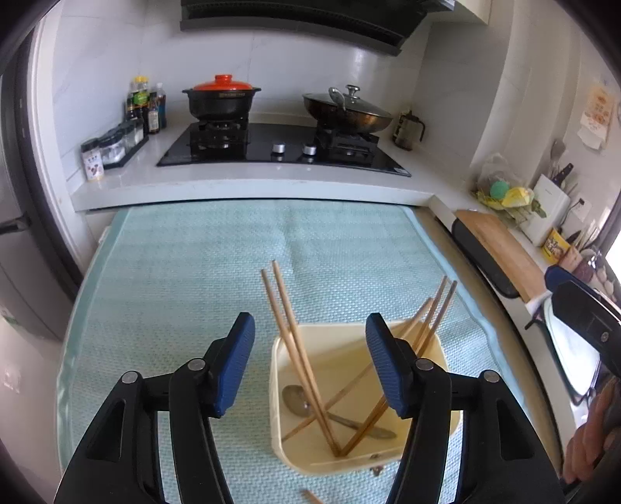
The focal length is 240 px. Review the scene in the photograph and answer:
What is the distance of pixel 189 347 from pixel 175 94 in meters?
1.00

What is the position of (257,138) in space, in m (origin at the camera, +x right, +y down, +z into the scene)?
(-0.169, -0.397, 0.719)

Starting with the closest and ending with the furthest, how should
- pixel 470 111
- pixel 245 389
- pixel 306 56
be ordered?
pixel 245 389
pixel 470 111
pixel 306 56

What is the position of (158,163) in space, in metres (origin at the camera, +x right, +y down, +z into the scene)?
(-0.399, -0.251, 0.511)

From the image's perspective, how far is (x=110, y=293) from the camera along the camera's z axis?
0.30 meters

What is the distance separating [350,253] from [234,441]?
387 mm

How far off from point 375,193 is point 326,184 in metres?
0.14

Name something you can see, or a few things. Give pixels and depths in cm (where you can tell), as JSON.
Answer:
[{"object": "cream plastic bin", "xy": [278, 392]}, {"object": "metal spoon", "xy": [297, 399], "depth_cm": 24.9}, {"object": "loose chopstick", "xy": [311, 496]}, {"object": "pale green mat", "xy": [202, 264], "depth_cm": 39.0}]

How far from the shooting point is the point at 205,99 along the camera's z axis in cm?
53.8

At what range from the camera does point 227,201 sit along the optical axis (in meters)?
0.53

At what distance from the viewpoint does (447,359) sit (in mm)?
325

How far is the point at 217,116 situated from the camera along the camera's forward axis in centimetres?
59.8

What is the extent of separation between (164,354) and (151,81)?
1.05 metres

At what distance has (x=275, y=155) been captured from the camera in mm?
622

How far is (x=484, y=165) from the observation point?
682 millimetres

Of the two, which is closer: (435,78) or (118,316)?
(118,316)

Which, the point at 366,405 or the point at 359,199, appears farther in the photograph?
the point at 359,199

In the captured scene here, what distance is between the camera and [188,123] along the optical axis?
816mm
